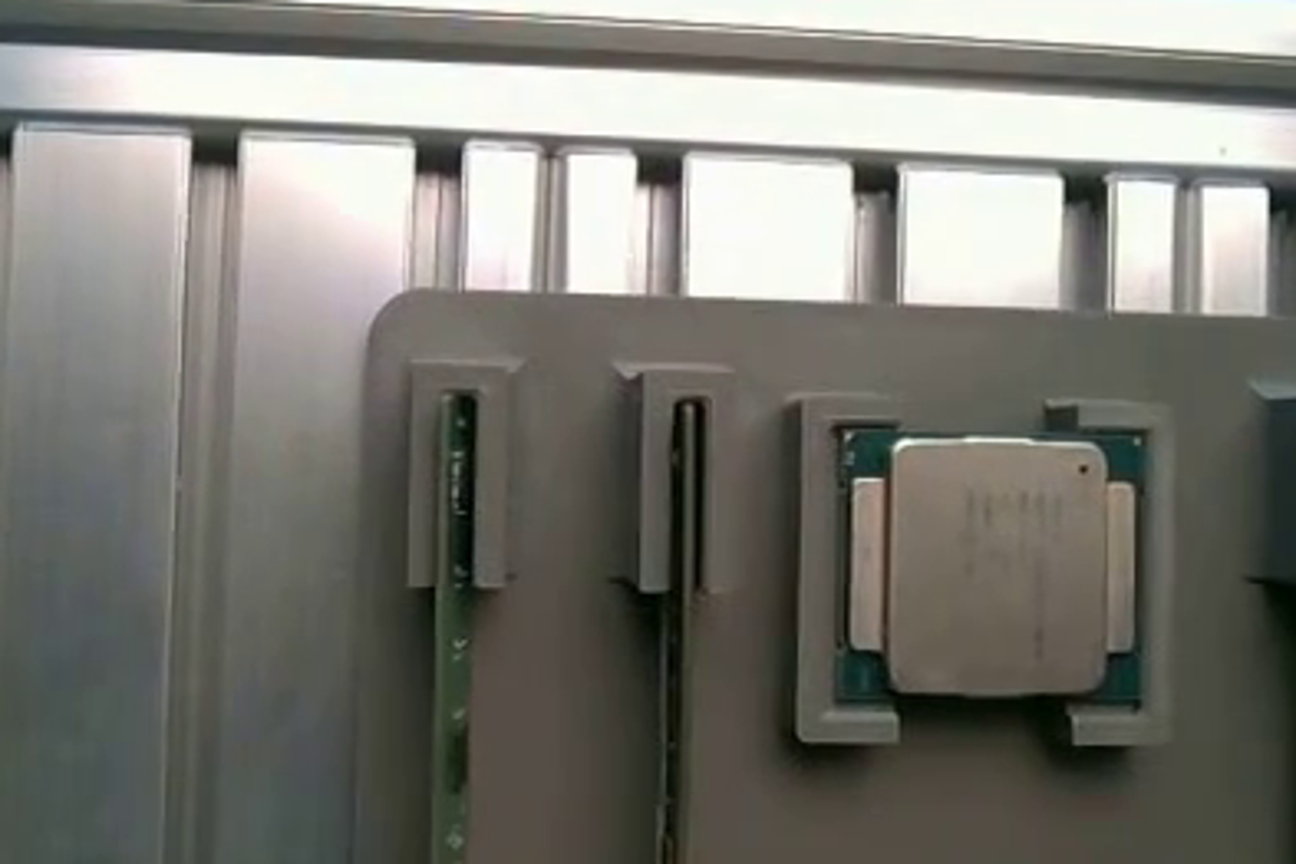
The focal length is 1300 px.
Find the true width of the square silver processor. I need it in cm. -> 3.7
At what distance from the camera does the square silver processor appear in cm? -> 21.4
